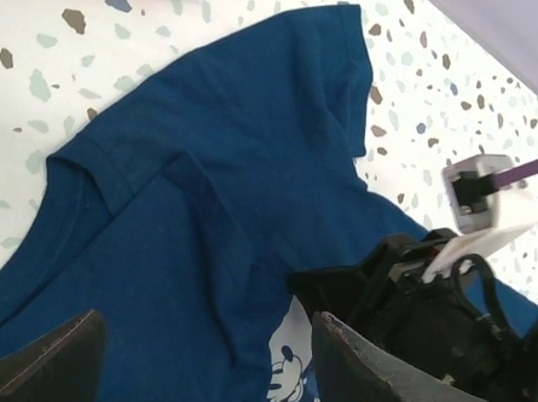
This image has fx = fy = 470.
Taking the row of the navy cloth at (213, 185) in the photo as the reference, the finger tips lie below it.
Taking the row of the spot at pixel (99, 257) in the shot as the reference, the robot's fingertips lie below it.
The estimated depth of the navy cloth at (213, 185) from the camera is 378 mm.
